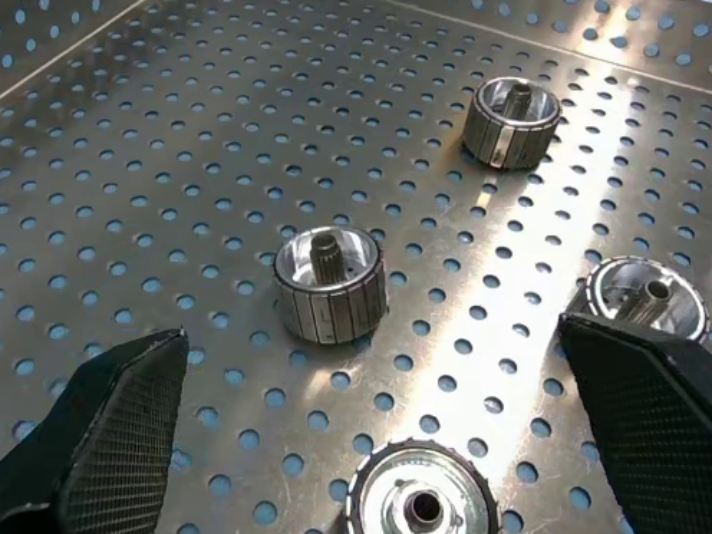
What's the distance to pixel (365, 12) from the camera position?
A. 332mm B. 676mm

A

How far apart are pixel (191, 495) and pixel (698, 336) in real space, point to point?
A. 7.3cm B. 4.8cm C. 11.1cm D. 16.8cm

D

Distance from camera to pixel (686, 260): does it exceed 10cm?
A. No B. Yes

B

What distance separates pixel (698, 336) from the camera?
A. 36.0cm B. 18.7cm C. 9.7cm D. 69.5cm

B

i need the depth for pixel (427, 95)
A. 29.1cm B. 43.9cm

A

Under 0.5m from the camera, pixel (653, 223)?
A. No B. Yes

B

